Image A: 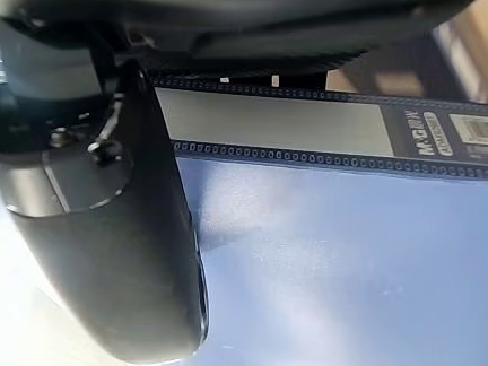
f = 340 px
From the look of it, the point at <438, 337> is 141 mm from the camera.
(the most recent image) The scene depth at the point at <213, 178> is 94 mm.
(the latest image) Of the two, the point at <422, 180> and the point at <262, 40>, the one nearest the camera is the point at <262, 40>.
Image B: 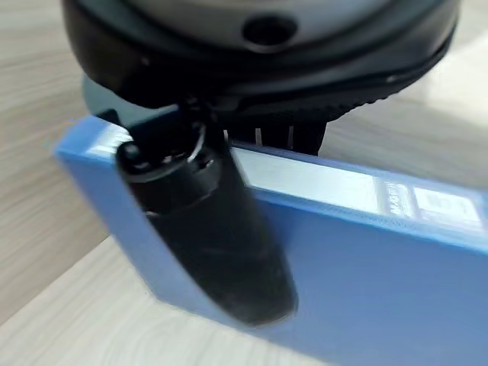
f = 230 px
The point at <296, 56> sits 46 mm from the camera.
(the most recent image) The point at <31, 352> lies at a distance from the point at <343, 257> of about 299 mm.
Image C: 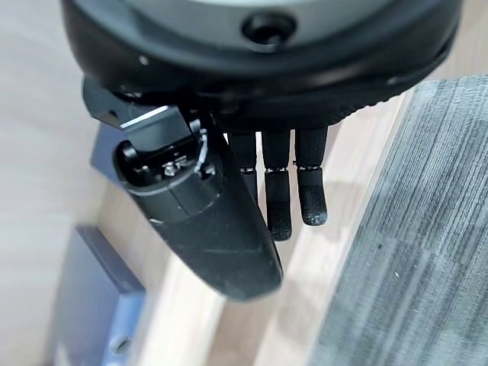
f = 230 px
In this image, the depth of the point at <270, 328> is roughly 580 mm.
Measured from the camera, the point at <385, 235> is 525 mm away.
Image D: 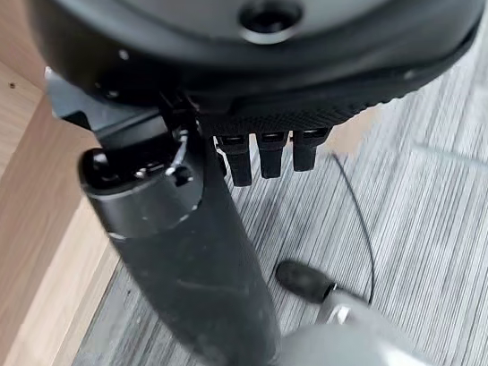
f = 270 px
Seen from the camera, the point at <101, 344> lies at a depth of 565 mm.
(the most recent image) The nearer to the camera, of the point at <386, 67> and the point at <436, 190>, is the point at <386, 67>.
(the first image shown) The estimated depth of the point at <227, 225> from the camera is 106 mm.
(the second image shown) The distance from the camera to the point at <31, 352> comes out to 214 mm.
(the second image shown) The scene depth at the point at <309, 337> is 174 mm.
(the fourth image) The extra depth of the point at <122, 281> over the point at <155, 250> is 522 mm.
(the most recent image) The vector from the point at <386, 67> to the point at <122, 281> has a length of 669 mm.
